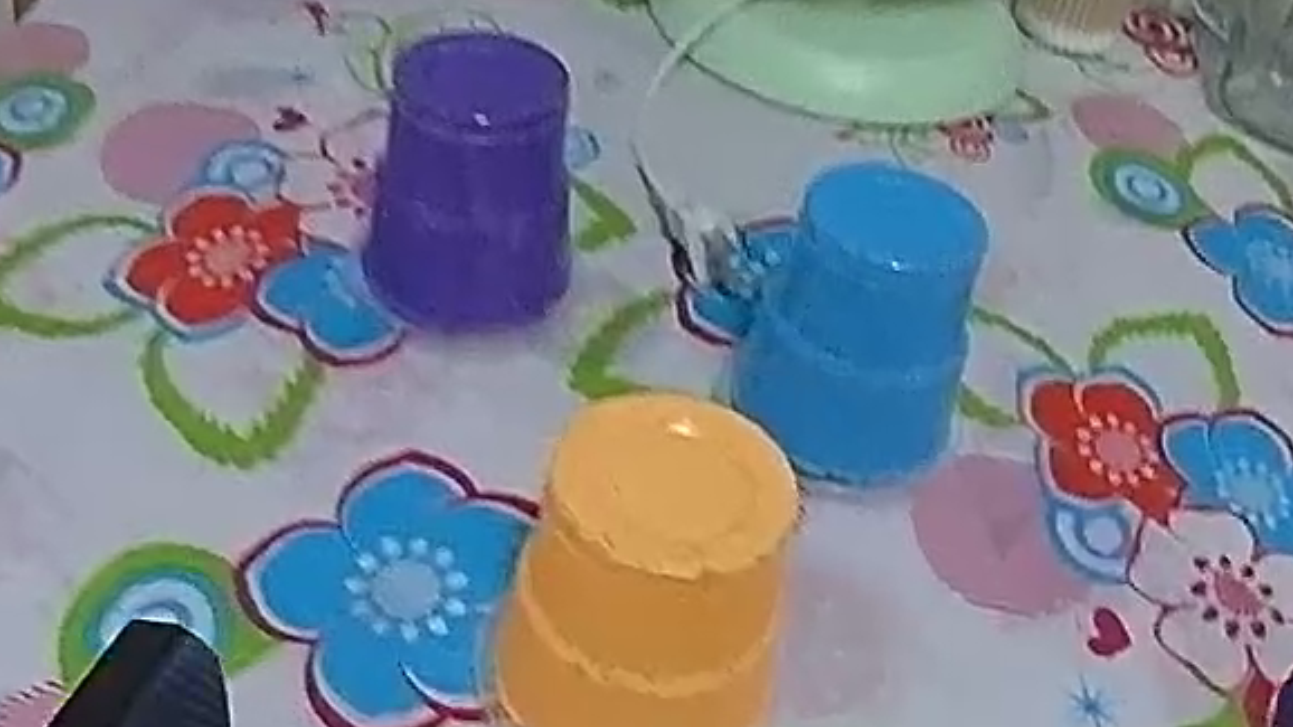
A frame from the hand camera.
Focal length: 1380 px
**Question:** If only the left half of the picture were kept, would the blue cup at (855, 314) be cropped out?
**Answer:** Yes

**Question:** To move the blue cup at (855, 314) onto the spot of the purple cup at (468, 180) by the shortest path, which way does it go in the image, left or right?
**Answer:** Left

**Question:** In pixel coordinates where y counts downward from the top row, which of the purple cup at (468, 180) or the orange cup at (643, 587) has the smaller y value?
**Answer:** The purple cup

